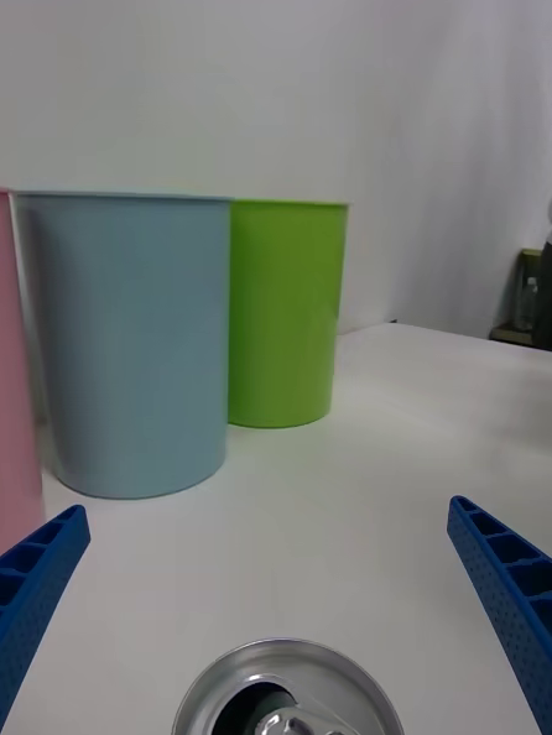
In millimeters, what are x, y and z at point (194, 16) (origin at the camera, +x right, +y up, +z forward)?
(-87, 376, 523)

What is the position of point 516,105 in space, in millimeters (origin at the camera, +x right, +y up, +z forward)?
(581, 632, 1180)

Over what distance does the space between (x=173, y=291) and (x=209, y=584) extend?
19.0 centimetres

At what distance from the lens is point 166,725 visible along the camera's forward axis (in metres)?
0.20

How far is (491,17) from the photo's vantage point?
98.3 cm

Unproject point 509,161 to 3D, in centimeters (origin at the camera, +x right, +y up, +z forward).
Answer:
(58.9, 52.1, 123.4)

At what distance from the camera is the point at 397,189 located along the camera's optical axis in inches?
35.07

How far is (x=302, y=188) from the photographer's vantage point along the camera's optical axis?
2.319ft

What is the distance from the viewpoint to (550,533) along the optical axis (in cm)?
34.0

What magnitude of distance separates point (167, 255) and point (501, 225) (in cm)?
124.3

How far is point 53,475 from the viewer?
399mm

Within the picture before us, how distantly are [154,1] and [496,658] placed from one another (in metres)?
0.61

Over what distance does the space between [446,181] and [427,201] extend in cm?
8.1

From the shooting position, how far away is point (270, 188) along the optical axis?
26.09 inches

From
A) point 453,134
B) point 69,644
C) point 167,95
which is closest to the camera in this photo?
point 69,644

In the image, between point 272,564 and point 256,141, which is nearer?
point 272,564

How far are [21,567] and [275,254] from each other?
36.7cm

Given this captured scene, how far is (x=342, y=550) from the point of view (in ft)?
1.05

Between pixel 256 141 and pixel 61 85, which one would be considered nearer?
pixel 61 85

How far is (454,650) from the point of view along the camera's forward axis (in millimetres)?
246

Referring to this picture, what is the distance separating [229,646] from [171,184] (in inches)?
18.71

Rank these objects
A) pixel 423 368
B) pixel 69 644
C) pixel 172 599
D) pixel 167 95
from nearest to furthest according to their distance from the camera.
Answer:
1. pixel 69 644
2. pixel 172 599
3. pixel 167 95
4. pixel 423 368

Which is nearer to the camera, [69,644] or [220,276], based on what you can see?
[69,644]
